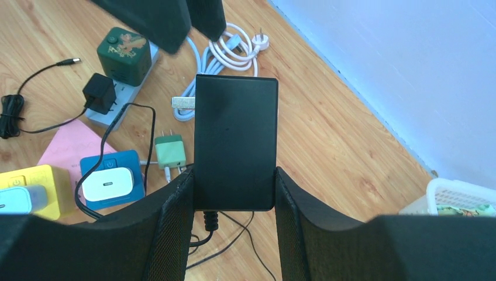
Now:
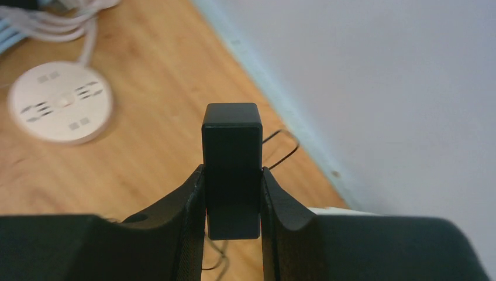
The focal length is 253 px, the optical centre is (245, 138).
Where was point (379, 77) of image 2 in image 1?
[479, 77]
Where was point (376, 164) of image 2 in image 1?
[480, 153]
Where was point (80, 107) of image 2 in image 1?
hidden
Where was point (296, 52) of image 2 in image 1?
[398, 71]
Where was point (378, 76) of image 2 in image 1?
[479, 77]
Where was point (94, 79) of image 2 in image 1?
hidden
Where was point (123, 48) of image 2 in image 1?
[272, 75]
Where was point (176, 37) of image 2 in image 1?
[302, 68]
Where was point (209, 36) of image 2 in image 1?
[323, 67]
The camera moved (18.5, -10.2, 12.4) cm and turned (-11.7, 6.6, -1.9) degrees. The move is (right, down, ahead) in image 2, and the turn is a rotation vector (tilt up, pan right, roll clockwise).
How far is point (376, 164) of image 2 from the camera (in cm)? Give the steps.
In image 1: (480, 153)
Lens distortion: small
Corrected for the turn = (480, 153) rotated by (11.7, -6.6, 1.9) degrees = (432, 109)
Shift in x = 432 - 376 = 56 px
Pixels from centre = 432 - 245 = 187 px
Depth = (focal length × move right - pixels from centre × move ahead) / shift = (253 × 18.5 - 187 × 12.4) / 56 = (4680.5 - 2318.8) / 56 = 2361.7 / 56 = 42.2 cm
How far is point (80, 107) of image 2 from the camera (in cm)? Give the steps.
In image 1: hidden, so can't triangulate
Estimated depth ≈ 30.9 cm
